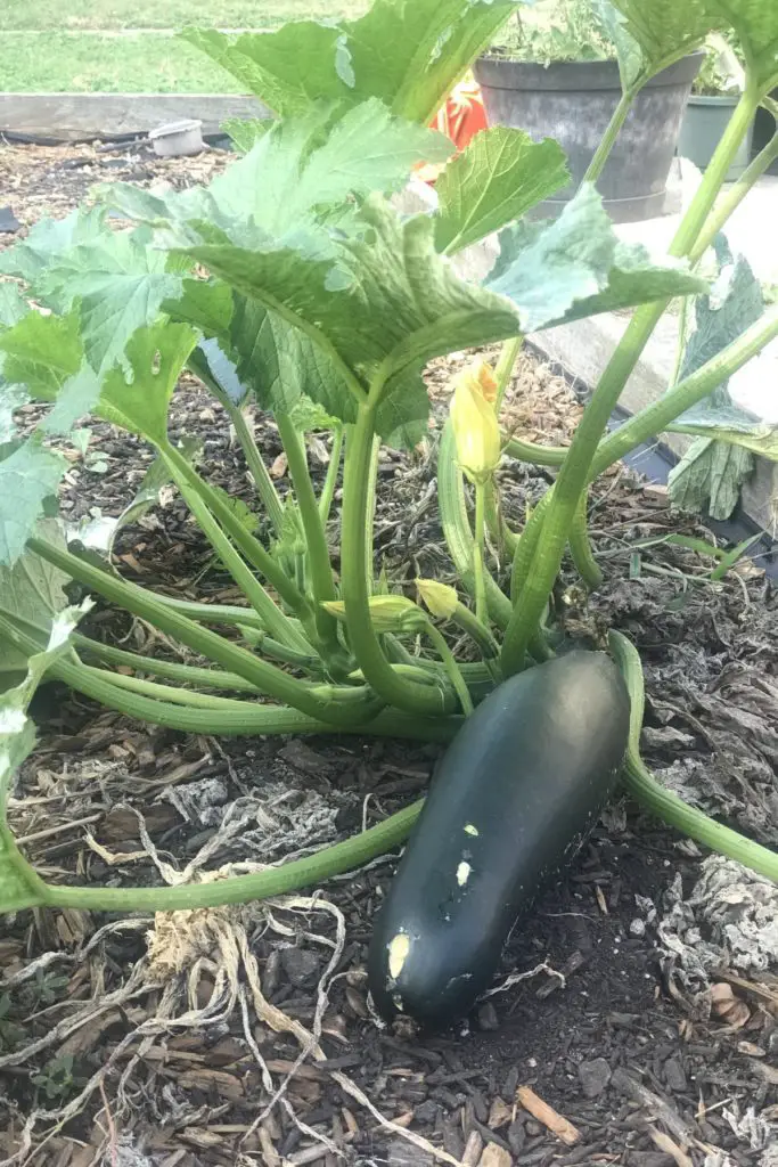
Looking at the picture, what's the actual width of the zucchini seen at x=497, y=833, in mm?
118 mm, roughly.
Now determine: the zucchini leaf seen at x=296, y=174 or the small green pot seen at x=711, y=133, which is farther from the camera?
It's the small green pot.
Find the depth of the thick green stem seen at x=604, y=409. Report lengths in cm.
It's about 126.9 cm away.
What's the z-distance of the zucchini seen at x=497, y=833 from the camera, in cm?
It's roughly 127.6 cm from the lens.
